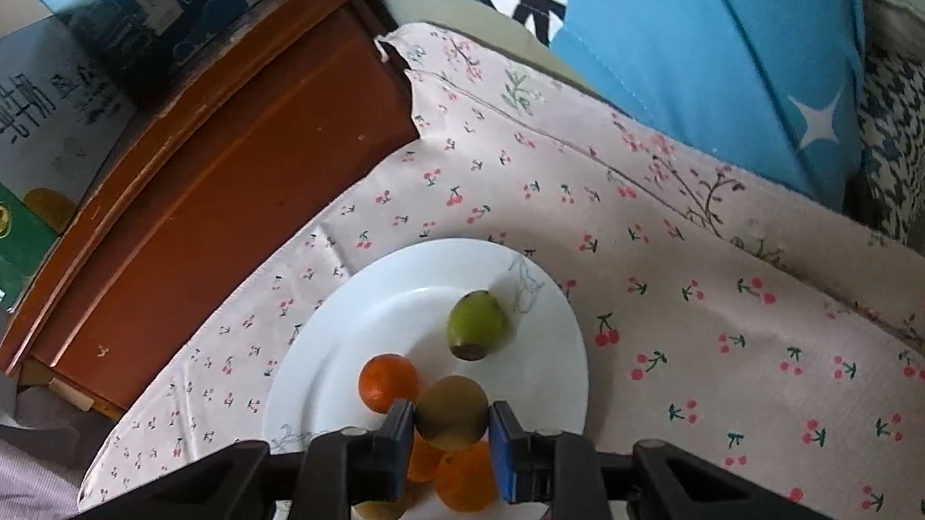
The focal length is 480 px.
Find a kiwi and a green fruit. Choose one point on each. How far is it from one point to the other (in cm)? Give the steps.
Kiwi: at (452, 419), depth ≈ 13.9 cm
Green fruit: at (477, 321), depth ≈ 23.3 cm
Difference in the image plane ≈ 2.8 cm
Depth difference = 23.3 - 13.9 = 9.4 cm
Distance = sqrt(difference in the image plane^2 + depth difference^2) = sqrt(2.8^2 + 9.4^2) = 9.8 cm
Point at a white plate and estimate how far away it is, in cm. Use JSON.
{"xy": [396, 307], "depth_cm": 29.5}
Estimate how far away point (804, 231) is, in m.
0.13
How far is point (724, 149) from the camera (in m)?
0.13
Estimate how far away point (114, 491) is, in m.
0.36
